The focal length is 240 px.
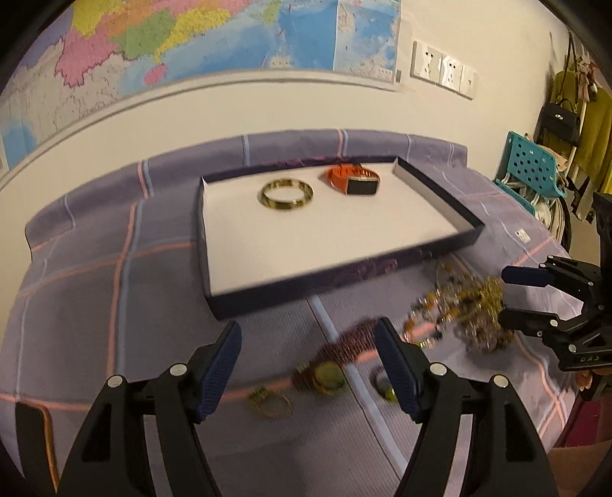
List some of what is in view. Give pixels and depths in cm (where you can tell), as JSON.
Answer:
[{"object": "green-stoned ring", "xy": [328, 376]}, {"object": "dark blue tray", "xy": [436, 190], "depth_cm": 27.9}, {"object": "mottled yellow bangle", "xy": [287, 194]}, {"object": "orange watch", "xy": [353, 181], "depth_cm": 27.1}, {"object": "thin gold bracelet", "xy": [271, 401]}]

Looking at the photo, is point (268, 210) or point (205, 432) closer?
point (205, 432)

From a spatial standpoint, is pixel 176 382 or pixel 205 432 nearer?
pixel 176 382

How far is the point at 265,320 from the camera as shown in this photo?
0.535 ft

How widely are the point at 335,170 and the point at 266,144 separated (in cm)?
12.4

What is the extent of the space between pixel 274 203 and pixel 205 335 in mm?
158

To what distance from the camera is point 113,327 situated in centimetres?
14.0

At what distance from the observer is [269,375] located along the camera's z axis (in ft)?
0.45

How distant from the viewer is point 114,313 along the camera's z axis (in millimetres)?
148

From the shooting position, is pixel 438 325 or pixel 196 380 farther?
pixel 438 325

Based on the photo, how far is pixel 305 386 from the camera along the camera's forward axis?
5.17 inches

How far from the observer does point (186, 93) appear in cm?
24.2

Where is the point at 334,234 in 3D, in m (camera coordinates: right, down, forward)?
(0.028, -0.029, 0.230)

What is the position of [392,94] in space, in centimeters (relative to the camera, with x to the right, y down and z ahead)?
(17.0, -33.7, 35.1)

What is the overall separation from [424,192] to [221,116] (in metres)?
0.33

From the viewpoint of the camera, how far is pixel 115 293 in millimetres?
161

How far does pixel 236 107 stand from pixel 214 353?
35.4 centimetres

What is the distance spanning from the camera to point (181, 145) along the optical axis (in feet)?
0.97
